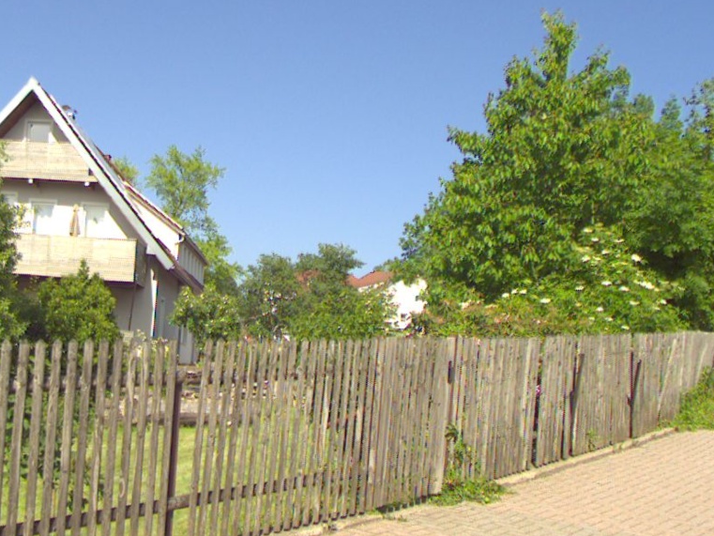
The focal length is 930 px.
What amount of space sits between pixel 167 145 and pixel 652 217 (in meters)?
55.5

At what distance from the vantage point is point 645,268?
16.0 metres

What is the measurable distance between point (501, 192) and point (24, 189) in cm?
2145

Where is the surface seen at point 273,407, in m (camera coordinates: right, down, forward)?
(-0.52, 0.84, 5.79)

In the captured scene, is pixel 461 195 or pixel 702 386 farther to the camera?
pixel 461 195

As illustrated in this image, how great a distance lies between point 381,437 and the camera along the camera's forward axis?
6819 mm

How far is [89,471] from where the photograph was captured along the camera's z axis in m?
12.9

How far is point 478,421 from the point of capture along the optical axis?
26.4 feet

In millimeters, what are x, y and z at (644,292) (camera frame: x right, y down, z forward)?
(4329, 398, 15986)

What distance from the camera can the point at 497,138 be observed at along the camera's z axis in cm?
1774

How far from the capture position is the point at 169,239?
131 ft

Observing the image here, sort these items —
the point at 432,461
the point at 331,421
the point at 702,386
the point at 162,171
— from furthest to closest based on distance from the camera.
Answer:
the point at 162,171 > the point at 702,386 > the point at 432,461 > the point at 331,421

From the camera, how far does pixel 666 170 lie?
16425 millimetres

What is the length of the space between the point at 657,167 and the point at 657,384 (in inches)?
221

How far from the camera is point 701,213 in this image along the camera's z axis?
16.3 metres

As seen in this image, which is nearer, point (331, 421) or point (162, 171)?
point (331, 421)

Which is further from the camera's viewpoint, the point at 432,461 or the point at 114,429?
the point at 432,461

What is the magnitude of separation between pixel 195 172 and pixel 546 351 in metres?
65.8

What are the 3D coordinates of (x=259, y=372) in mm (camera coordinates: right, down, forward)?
(-602, 616, 5732)

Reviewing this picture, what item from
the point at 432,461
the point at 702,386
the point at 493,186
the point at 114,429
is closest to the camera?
the point at 114,429

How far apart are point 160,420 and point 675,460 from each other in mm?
6946

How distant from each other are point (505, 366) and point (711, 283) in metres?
8.57

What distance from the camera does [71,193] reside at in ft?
110
